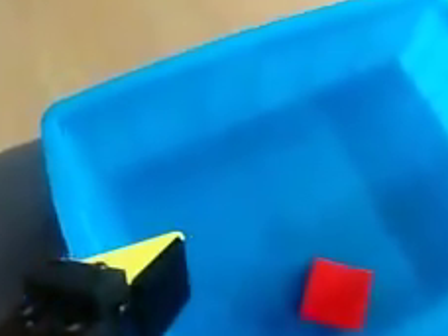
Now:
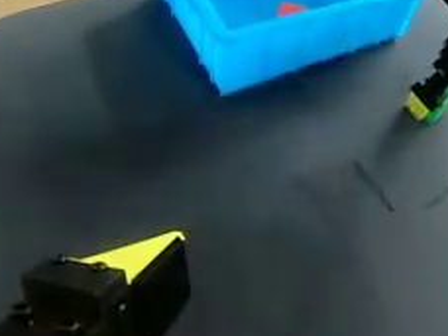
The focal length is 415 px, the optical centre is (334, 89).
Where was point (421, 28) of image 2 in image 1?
out of view
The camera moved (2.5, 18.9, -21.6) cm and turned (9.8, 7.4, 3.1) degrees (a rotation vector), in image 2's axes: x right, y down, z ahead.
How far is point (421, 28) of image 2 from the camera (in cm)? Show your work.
In image 1: out of view, so can't triangulate
Depth by eye: about 47.1 cm
